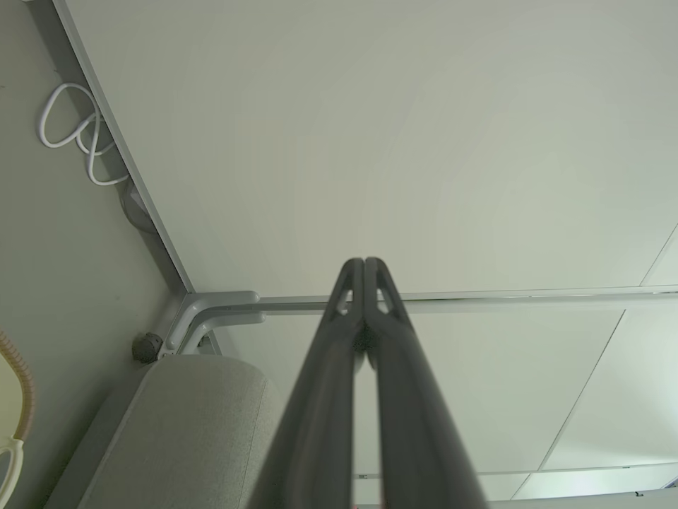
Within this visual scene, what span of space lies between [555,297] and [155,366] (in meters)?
0.938

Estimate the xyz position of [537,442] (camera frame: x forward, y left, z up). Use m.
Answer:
(1.275, -0.769, -0.732)

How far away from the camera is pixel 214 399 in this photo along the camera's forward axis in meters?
0.653

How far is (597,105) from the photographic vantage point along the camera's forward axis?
0.560 m

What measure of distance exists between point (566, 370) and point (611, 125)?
760 mm

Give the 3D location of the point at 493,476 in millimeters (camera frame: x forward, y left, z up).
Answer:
(1464, -678, -980)

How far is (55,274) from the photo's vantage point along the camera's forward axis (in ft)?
2.015

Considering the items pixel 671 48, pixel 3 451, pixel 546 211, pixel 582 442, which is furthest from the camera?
pixel 582 442

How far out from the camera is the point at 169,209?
759mm

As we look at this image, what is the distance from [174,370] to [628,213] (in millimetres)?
1006

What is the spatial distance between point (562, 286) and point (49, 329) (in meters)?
1.056

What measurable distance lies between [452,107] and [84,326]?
0.775 meters

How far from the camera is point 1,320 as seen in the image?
0.524 m

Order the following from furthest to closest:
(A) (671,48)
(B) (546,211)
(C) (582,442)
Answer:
(C) (582,442) > (B) (546,211) > (A) (671,48)

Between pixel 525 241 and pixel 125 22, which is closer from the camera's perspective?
pixel 125 22

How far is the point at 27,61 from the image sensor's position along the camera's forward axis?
22.32 inches

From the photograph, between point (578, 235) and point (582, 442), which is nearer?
point (578, 235)

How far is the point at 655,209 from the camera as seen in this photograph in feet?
2.197

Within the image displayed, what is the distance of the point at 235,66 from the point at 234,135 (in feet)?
0.392

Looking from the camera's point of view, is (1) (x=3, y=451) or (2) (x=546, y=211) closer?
(1) (x=3, y=451)

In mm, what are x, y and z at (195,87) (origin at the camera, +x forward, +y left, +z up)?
(603, 244, 287)

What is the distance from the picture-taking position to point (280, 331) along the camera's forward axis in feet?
3.201

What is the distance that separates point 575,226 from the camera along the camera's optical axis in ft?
2.331
